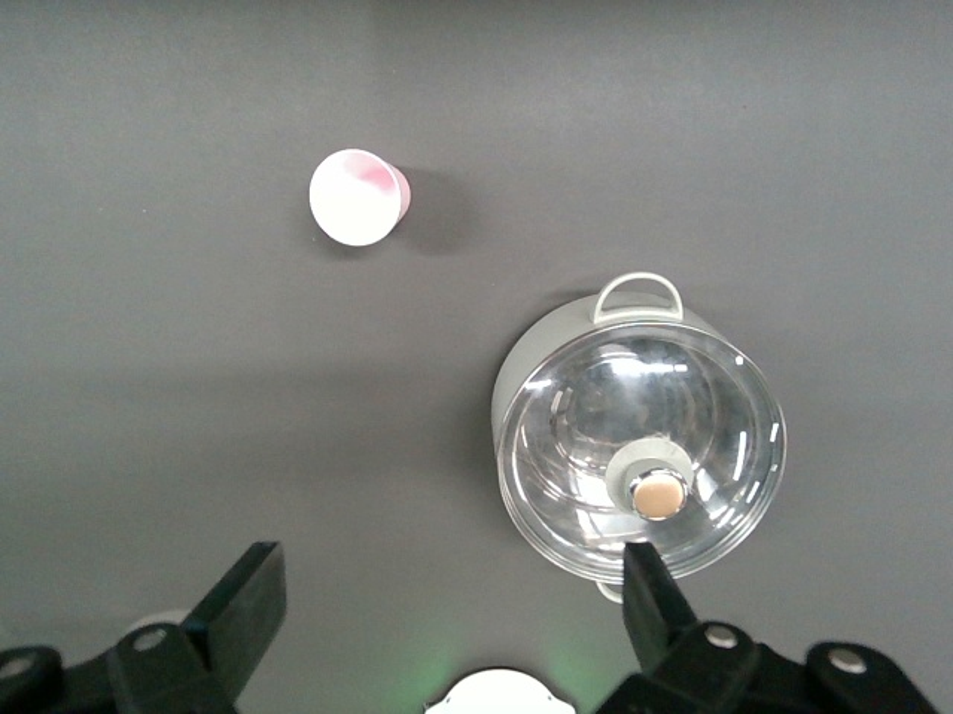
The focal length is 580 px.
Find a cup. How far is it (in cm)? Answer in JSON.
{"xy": [359, 192], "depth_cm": 46.7}
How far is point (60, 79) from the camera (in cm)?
51.7
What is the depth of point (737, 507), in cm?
50.1
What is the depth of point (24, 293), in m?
0.571
